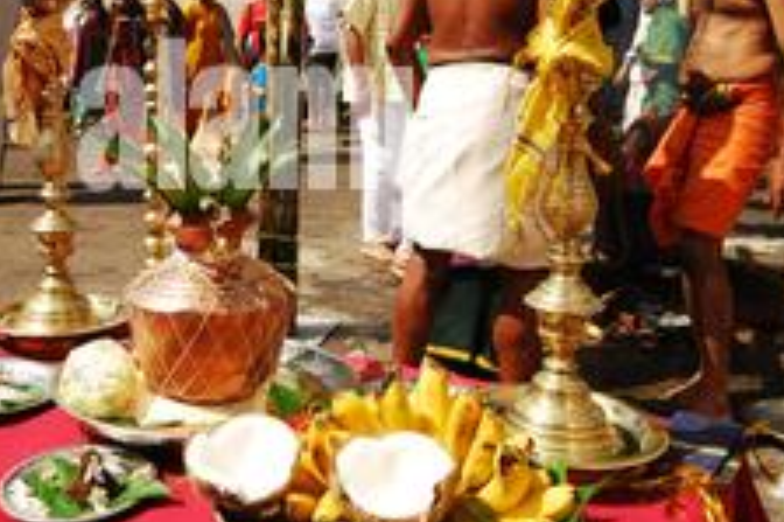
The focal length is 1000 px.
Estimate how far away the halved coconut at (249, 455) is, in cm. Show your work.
Opposite edges: (183, 461), (299, 461)
Actual span ≈ 17.6 cm
Span in pixels = 299 - 183 = 116 px
Depth = focal length * actual span / span in pixels = 1000 * 17.6 / 116 = 151.7 cm
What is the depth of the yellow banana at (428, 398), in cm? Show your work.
Opposite edges: (431, 362), (426, 432)
Actual span ≈ 11.5 cm
Span in pixels = sqrt((431 - 426)^2 + (432 - 362)^2) = 70 px
Depth = focal length * actual span / span in pixels = 1000 * 11.5 / 70 = 164.3 cm
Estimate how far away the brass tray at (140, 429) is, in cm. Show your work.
Opposite edges: (59, 409), (208, 424)
Actual span ≈ 27.1 cm
Span in pixels = sqrt((208 - 59)^2 + (424 - 409)^2) = 150 px
Depth = focal length * actual span / span in pixels = 1000 * 27.1 / 150 = 180.7 cm
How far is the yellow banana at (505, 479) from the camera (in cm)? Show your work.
Opposite edges: (530, 457), (490, 507)
Actual span ≈ 9.8 cm
Span in pixels = sqrt((530 - 490)^2 + (507 - 457)^2) = 64 px
Depth = focal length * actual span / span in pixels = 1000 * 9.8 / 64 = 153.1 cm
